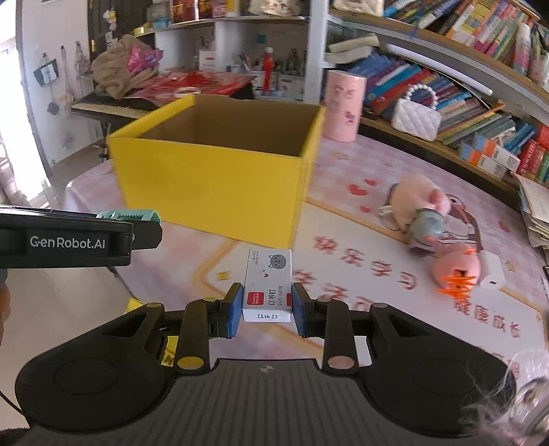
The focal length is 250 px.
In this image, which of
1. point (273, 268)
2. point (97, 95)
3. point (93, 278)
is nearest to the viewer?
point (273, 268)

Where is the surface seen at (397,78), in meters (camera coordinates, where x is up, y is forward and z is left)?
(0.401, 0.535, -0.356)

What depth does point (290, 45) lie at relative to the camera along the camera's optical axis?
81.8 centimetres

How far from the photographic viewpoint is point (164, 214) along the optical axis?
311 mm

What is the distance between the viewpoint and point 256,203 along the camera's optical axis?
0.847 ft

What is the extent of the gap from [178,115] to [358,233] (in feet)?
1.108

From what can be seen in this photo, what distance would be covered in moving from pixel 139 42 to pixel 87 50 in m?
1.497

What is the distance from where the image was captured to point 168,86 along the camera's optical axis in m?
0.719

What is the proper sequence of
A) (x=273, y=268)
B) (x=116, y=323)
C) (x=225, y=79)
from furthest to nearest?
(x=225, y=79)
(x=273, y=268)
(x=116, y=323)

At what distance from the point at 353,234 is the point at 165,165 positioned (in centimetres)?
24.5

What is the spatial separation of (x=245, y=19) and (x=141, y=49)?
0.574m

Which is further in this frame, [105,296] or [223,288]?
[105,296]

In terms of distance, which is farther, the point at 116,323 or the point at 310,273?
the point at 310,273

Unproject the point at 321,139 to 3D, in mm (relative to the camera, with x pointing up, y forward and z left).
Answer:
(201, 553, -129)

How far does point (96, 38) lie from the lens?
1445 millimetres

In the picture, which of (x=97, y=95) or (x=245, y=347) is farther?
(x=97, y=95)

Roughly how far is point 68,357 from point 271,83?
977 mm

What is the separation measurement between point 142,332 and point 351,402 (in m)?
0.060

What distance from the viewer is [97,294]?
100.4 centimetres

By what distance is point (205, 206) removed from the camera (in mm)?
282

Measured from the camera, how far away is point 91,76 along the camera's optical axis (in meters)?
1.725

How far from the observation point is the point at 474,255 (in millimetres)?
227

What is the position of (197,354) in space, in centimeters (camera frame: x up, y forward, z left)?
(-3.3, 6.0, 1.8)
